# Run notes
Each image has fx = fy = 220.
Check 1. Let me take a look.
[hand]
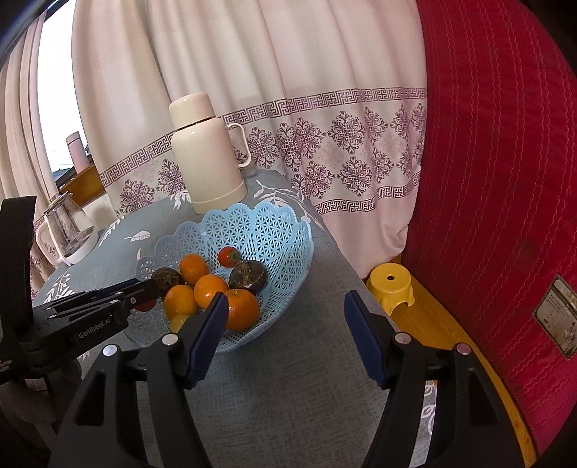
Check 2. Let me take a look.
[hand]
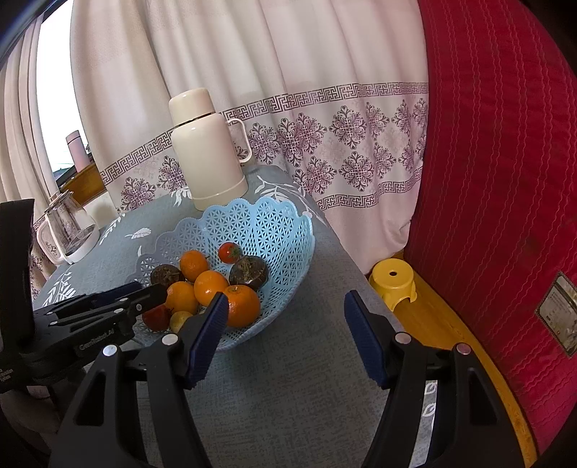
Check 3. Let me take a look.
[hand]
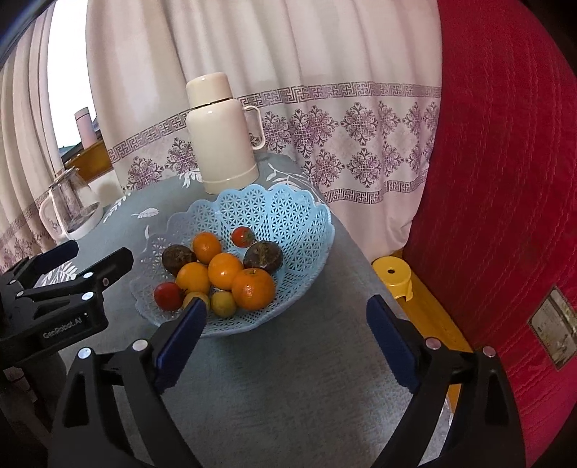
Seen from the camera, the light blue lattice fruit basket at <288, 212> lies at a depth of 27.1 centimetres.
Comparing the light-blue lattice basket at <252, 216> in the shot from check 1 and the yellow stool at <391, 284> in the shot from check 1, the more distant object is the yellow stool.
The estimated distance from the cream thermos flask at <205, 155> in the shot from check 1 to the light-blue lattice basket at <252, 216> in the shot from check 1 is 19.2 centimetres.
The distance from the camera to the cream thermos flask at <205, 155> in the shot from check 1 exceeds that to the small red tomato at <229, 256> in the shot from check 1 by 11.9 centimetres.
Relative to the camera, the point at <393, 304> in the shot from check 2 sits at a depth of 88.1 centimetres.
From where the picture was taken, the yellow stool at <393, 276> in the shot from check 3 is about 91.3 centimetres away.
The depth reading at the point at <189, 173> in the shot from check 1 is 39.7 centimetres.
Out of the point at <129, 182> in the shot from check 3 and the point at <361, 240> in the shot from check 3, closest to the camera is the point at <129, 182> in the shot from check 3.
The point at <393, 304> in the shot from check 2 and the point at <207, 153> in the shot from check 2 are 92.6 centimetres apart.
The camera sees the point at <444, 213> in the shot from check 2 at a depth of 76.6 centimetres.
